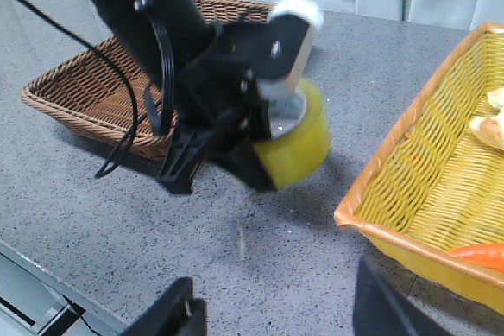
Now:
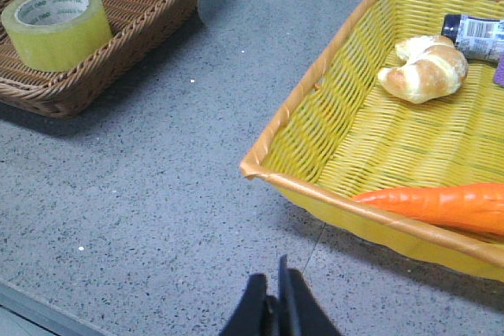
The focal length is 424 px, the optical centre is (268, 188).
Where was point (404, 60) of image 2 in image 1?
[497, 109]
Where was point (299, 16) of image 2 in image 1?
[384, 65]
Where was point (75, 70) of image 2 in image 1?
hidden
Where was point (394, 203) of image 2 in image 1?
[495, 259]
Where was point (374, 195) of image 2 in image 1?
[473, 250]
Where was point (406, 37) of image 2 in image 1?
[498, 85]
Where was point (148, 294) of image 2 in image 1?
[239, 334]
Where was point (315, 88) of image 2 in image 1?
[405, 137]
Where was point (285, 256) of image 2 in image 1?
hidden
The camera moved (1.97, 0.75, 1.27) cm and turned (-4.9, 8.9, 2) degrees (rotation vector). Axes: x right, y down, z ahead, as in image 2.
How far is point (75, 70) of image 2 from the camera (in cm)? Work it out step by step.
Match in image 1: hidden, so can't triangulate
Depth ≈ 40.6 cm
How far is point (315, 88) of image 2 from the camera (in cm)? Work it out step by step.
Match in image 1: (405, 137)
Lens distortion: small
Without the rotation = (405, 137) rotated by (4.9, -8.9, -2) degrees = (334, 99)
Shift in x = 334 - 315 = 19 px
Pixels from centre = 334 - 268 = 66 px
Depth = (focal length * move right - pixels from centre * move ahead) / shift = (424 * 1.97 - 66 * 1.27) / 19 = (835.28 - 83.82) / 19 = 751.46 / 19 = 39.6 cm
